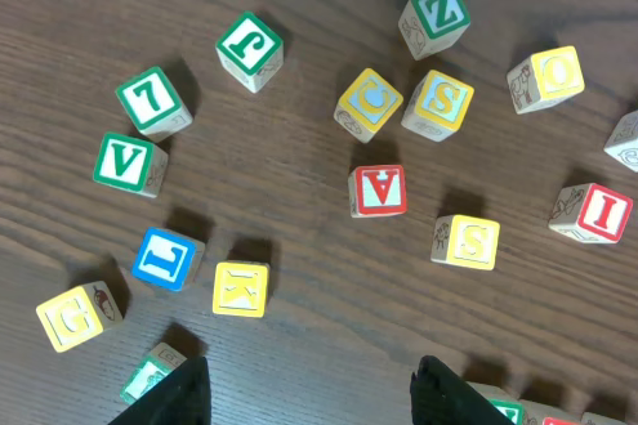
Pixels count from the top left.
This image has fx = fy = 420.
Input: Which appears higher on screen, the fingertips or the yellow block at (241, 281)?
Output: the yellow block at (241, 281)
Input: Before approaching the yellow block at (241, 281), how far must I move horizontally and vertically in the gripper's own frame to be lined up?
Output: 3.9 centimeters to the left, 6.1 centimeters down
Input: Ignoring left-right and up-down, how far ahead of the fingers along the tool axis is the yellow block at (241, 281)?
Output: 13.6 centimeters
